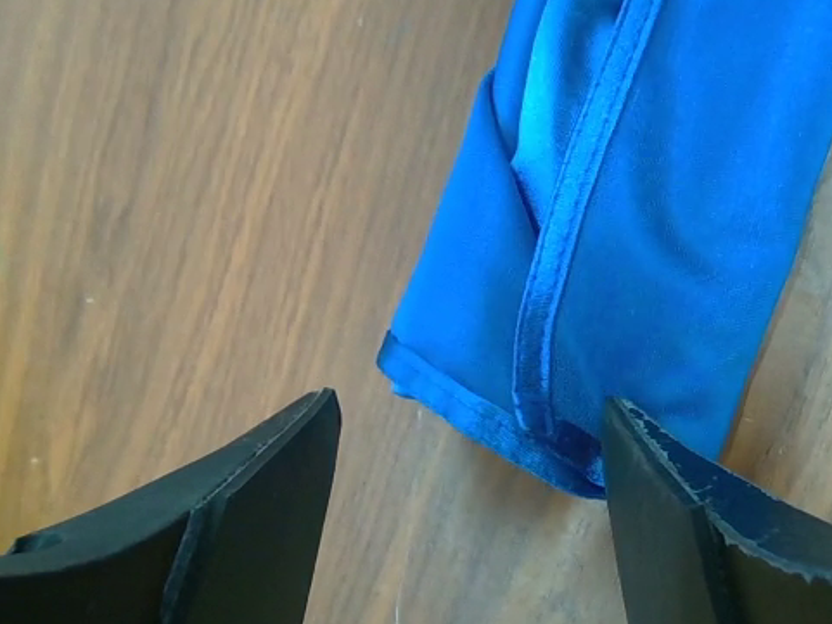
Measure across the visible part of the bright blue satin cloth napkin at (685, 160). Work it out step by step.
Physical span ≈ 8.3 cm
Endpoints: (481, 83), (808, 207)
Apparent span = √((808 − 481)² + (207 − 83)²) = 350 px
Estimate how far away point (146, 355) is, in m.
0.225
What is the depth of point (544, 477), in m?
0.143
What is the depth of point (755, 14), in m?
0.144
